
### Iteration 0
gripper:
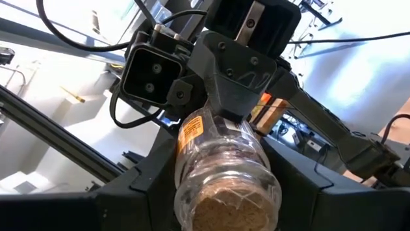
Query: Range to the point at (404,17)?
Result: It's 2.25 meters away.

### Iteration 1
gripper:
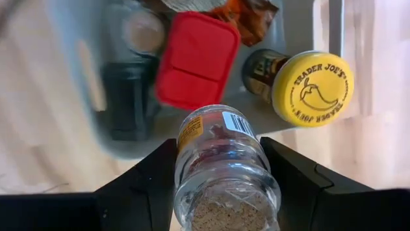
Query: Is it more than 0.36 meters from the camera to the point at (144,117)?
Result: No
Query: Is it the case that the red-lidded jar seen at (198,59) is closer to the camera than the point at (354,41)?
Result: Yes
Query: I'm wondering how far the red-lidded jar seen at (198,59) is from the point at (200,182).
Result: Around 0.10 meters.

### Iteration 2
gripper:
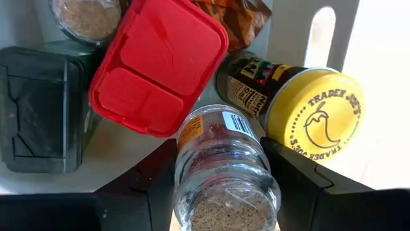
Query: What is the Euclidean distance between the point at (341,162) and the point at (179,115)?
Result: That's roughly 0.27 meters.
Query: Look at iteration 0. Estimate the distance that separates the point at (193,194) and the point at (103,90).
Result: My estimate is 4.63 meters.

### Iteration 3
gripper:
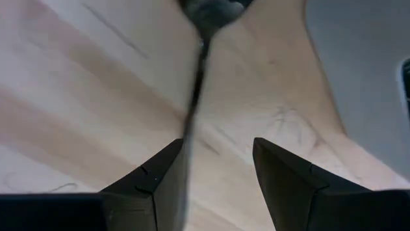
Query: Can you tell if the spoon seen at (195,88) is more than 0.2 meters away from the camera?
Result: No
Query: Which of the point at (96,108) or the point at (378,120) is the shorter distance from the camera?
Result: The point at (96,108), it seems.

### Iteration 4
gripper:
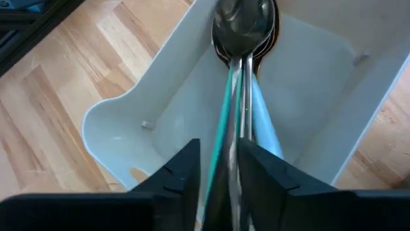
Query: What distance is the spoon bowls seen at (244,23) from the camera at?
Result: Maybe 0.15 meters.
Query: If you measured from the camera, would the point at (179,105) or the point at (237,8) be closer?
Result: Looks like the point at (237,8).
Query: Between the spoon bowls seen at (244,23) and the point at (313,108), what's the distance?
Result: About 0.09 meters, straight-line.
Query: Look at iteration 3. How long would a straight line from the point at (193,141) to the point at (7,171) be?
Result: Looks like 0.11 meters.
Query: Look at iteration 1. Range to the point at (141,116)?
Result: The depth is 0.24 meters.
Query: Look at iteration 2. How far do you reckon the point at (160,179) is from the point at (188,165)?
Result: roughly 0.01 meters
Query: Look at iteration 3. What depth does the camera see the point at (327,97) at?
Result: The camera is 0.13 meters from the point at (327,97).
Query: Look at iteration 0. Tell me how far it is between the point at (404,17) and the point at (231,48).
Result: ~3.14 meters
